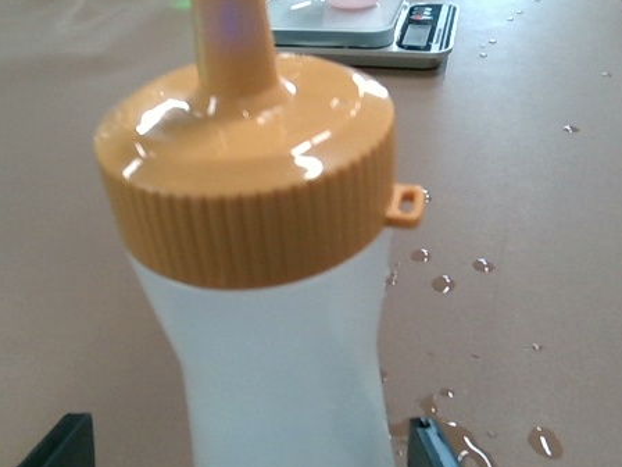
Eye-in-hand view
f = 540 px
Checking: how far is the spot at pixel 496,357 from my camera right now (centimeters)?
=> 24.1 cm.
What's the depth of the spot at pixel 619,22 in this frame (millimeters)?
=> 561 mm.
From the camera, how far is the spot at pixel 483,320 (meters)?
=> 0.258 m.
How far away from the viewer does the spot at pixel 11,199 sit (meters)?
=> 0.360 m.
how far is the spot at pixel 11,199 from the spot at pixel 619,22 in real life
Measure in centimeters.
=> 59.4 cm.
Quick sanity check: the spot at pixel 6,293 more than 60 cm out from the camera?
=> No.
